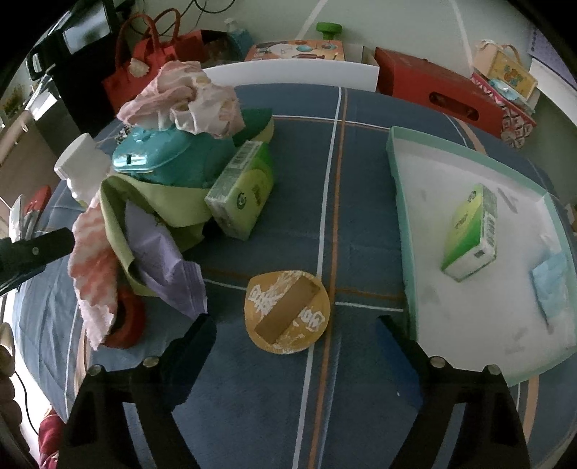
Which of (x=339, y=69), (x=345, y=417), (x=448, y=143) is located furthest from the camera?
(x=339, y=69)

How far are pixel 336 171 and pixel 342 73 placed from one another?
0.299 meters

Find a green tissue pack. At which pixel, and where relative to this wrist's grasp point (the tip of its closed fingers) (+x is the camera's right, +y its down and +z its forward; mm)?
(471, 233), offset (120, -51, -15)

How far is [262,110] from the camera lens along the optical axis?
206 mm

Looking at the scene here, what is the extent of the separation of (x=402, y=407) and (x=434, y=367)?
0.078 meters

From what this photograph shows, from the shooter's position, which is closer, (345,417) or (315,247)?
(345,417)

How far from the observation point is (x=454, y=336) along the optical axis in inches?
4.85

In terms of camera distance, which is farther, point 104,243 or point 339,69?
point 339,69

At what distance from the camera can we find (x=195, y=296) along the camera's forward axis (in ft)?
0.395

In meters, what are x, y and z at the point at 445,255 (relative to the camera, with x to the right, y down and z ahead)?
(0.124, 0.000, 0.148)

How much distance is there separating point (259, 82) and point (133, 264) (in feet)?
1.411

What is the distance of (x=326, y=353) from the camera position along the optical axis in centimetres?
12.9

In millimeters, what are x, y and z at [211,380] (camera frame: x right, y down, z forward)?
(-53, 83, 122)

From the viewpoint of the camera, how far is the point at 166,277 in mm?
110

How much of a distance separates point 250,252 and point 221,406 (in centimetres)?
11.2

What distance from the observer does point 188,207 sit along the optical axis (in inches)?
5.22

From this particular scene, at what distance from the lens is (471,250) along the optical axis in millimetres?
109

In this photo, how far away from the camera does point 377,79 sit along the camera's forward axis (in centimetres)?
30.9
